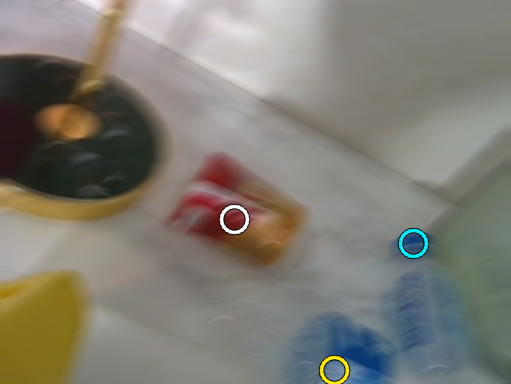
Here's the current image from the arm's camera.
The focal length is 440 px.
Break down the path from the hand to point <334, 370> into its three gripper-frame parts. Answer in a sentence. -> Move the gripper 0.021 meters right, 0.176 meters down and 0.105 meters forward.
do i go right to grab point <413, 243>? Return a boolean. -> True
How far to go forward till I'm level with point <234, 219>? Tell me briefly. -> Roughly 0.194 meters ahead of the tips.
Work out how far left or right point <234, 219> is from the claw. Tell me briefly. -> Around 0.051 meters left.
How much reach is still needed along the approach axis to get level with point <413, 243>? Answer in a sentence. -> Point <413, 243> is 0.293 meters ahead.
